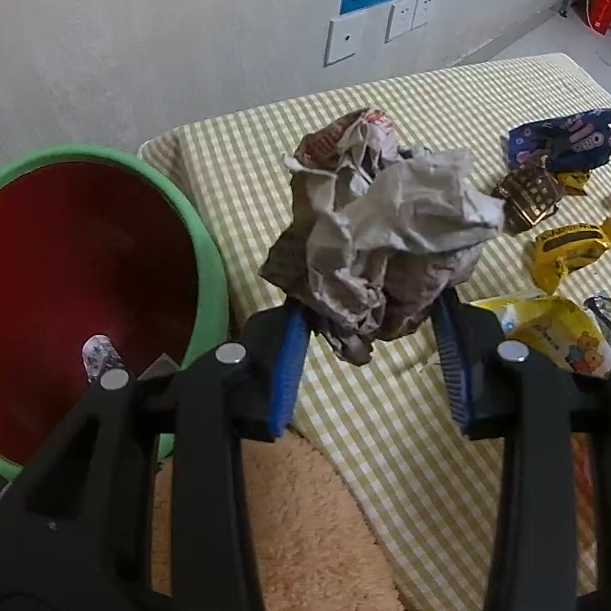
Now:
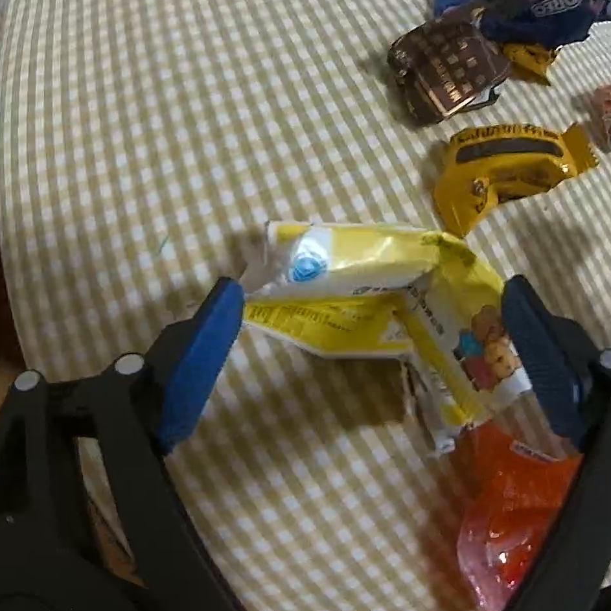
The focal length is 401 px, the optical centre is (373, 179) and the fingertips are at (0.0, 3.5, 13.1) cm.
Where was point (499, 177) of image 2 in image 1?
[569, 256]
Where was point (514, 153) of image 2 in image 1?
[576, 241]
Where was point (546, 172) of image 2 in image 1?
[594, 249]
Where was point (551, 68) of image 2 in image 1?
[587, 183]
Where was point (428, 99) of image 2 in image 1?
[522, 216]
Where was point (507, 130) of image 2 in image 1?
[569, 228]
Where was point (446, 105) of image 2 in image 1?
[533, 218]
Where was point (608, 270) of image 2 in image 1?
out of view
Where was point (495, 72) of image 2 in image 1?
[557, 194]
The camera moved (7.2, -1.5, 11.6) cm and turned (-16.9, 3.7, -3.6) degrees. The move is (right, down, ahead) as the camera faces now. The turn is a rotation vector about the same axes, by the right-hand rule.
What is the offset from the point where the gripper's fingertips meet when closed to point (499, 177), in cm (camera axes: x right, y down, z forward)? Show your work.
Same point in image 1: (569, 256)
Lens distortion: too large to triangulate
Depth: about 16.7 cm
Right of the camera: about 5.4 cm
Down from the camera: about -0.1 cm
From the fingertips = (right, down, depth) - fingertips = (5.4, -0.1, 16.7) - (0.0, 3.5, 13.1) = (5.4, -3.6, 3.6) cm
Would closing now pinch that exact spot? no
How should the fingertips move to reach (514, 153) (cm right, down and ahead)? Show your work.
Same point in image 1: (576, 241)
Lens distortion: too large to triangulate
Depth: about 16.0 cm
Right of the camera: about 5.9 cm
Down from the camera: about -1.1 cm
From the fingertips = (right, down, depth) - fingertips = (5.9, -1.1, 16.0) - (0.0, 3.5, 13.1) = (5.9, -4.6, 2.9) cm
Would closing now pinch that exact spot? no
